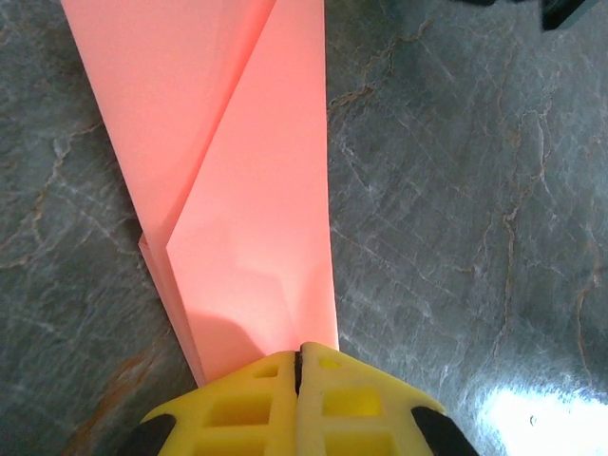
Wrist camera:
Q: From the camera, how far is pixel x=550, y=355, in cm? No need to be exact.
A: ~16 cm
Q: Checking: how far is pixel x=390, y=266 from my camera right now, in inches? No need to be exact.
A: ~5 in
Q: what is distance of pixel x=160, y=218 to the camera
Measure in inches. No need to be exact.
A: ~3 in
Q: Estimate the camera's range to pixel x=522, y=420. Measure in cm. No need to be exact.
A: ~15 cm
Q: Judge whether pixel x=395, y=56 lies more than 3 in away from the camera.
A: Yes
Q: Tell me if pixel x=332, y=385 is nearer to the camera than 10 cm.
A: Yes
